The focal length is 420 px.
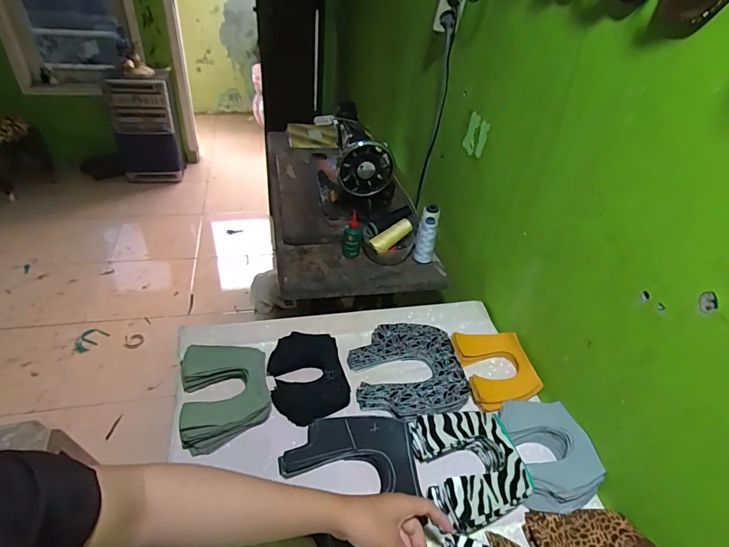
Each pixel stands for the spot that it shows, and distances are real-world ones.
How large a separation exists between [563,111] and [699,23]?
230 millimetres

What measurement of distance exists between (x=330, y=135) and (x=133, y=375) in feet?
3.647

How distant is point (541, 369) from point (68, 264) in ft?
6.596

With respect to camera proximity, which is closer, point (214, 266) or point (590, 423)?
point (590, 423)

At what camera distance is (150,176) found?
2486 mm

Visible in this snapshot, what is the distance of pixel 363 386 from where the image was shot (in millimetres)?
713

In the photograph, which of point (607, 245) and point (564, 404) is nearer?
point (607, 245)

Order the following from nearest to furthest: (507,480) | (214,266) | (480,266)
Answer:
(507,480)
(480,266)
(214,266)

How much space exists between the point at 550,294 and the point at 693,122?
0.332 m

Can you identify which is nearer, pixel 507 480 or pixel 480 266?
pixel 507 480

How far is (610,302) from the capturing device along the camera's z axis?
0.580 meters

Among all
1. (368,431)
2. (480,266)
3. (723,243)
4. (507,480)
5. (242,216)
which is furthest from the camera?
(242,216)

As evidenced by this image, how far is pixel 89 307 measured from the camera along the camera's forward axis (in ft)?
5.707

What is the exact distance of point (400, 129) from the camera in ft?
4.913

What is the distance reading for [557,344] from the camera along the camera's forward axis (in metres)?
0.698

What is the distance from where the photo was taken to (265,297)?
1837 mm

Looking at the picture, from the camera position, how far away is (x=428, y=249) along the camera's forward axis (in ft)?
3.305

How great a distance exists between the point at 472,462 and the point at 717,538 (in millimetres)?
286

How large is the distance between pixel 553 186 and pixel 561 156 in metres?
0.048

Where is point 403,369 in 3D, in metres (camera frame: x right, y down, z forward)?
(0.071, 0.175, 0.774)

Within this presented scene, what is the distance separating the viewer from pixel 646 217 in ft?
1.703

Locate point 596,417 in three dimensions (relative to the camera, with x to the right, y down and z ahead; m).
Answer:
(0.339, 0.211, 0.624)

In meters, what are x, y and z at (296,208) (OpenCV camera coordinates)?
(-0.182, -0.173, 1.132)
